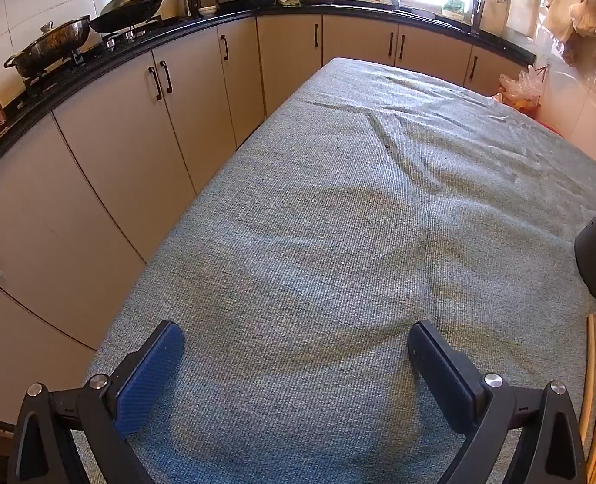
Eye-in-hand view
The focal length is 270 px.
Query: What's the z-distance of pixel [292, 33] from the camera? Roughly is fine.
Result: 106 centimeters
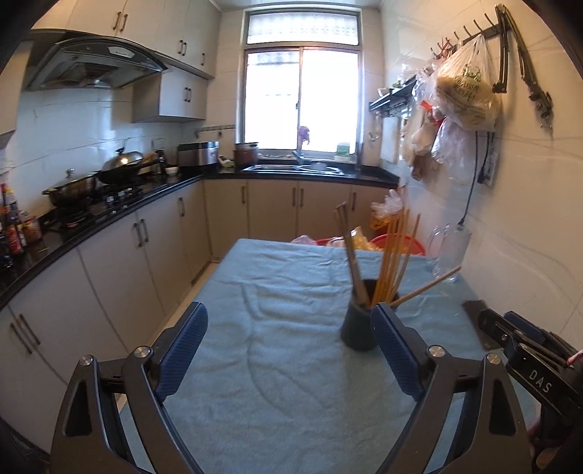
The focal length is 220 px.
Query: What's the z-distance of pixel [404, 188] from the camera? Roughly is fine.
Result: 130 centimeters
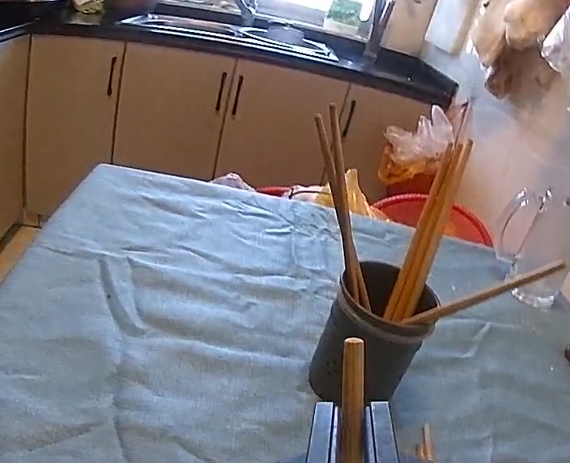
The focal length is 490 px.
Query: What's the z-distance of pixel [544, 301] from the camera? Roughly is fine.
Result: 61 centimeters
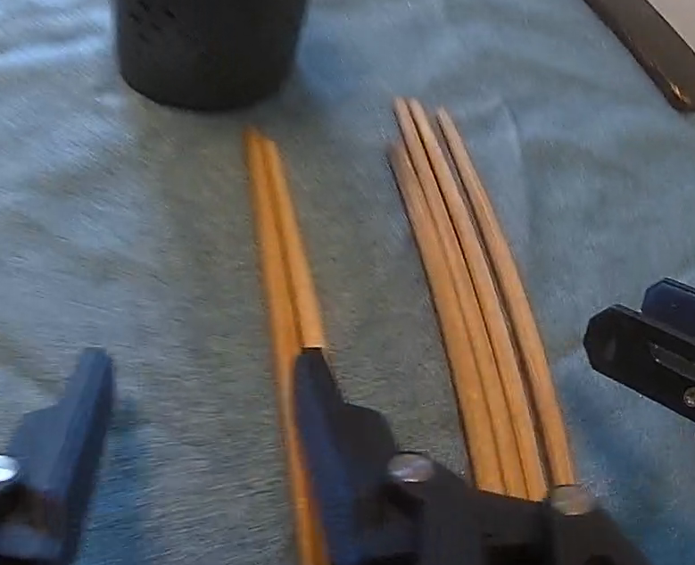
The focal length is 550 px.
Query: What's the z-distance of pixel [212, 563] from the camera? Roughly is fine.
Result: 12 centimeters
